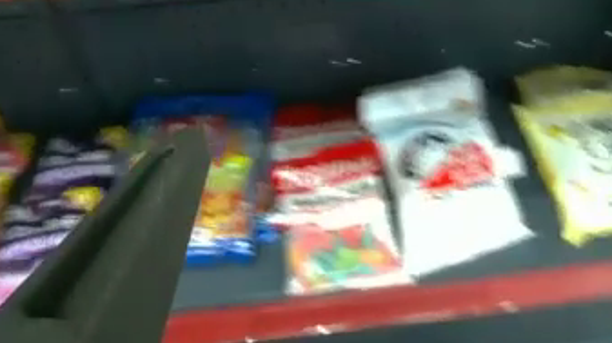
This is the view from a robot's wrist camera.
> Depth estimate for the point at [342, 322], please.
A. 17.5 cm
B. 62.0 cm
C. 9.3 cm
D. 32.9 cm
B. 62.0 cm
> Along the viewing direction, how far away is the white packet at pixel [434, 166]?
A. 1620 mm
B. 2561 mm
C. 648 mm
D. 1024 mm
C. 648 mm
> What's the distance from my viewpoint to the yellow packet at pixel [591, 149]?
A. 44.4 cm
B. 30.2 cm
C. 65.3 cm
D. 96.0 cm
C. 65.3 cm
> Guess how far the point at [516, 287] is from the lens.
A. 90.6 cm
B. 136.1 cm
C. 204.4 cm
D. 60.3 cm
D. 60.3 cm
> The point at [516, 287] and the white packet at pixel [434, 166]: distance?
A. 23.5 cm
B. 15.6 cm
B. 15.6 cm
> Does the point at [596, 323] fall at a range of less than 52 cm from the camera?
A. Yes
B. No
B. No
